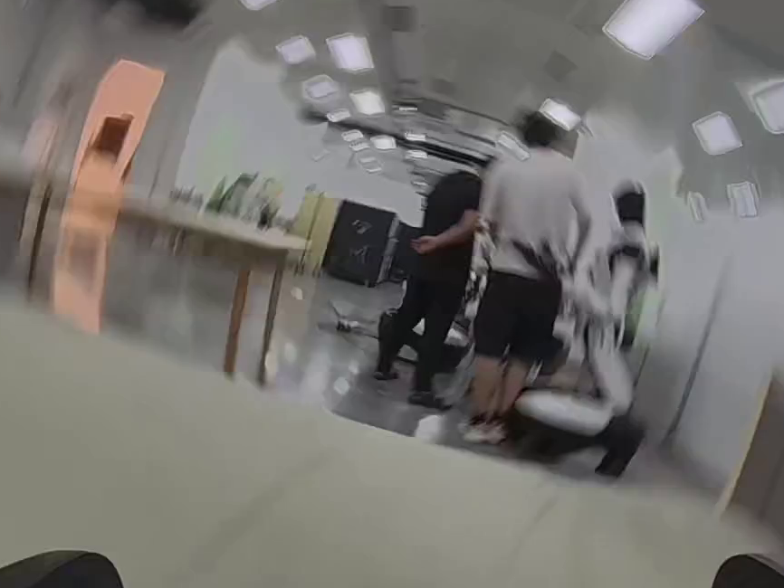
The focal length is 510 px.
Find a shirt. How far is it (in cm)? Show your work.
Position in the image: (532, 200)
Edge pixels: (487, 223), (589, 206)
Size in pixels = sqrt((589 - 487)^2 + (223 - 206)^2) = 103 px
Physical size ≈ 54.3 cm
Distance = focal length * physical size / size in pixels = 510 * 54.3 / 103 = 268.9 cm
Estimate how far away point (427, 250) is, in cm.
293.0
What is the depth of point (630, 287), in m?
2.413
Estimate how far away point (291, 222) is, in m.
8.079
